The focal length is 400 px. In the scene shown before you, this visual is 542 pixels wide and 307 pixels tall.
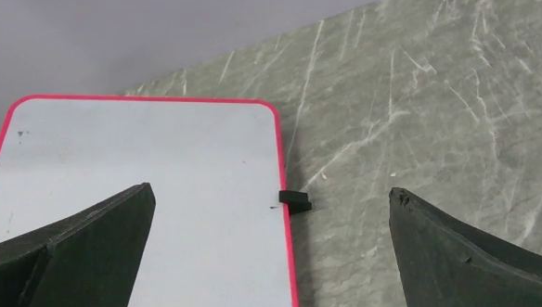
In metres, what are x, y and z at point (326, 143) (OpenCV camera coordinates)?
(0.066, -0.012, 0.477)

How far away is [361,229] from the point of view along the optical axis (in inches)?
16.09

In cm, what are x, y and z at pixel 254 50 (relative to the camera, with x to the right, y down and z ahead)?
(-2.5, -15.9, 62.0)

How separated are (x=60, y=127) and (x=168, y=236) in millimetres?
176

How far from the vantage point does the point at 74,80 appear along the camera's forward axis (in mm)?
717

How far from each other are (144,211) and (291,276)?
0.27 meters

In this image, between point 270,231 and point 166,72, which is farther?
point 166,72

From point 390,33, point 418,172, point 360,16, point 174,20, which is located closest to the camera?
point 418,172

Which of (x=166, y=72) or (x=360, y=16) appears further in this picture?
(x=166, y=72)

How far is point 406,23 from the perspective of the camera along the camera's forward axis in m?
0.51

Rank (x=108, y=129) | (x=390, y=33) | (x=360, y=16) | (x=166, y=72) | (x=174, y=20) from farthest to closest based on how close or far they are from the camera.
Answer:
1. (x=166, y=72)
2. (x=174, y=20)
3. (x=360, y=16)
4. (x=390, y=33)
5. (x=108, y=129)

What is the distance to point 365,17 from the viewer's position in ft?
1.80

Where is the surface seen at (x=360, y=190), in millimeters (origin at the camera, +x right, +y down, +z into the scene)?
(96, 39, 429)

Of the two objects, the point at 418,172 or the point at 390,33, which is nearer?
the point at 418,172

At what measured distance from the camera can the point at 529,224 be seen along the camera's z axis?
1.124ft

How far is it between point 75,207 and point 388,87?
364 millimetres

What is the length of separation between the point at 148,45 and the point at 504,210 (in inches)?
21.52

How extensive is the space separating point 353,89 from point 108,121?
291 millimetres

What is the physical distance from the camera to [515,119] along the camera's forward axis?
0.39 m

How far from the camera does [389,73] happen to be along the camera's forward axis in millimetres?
486

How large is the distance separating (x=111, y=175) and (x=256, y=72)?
0.27 meters

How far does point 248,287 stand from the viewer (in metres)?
0.38

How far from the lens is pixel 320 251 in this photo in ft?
1.36
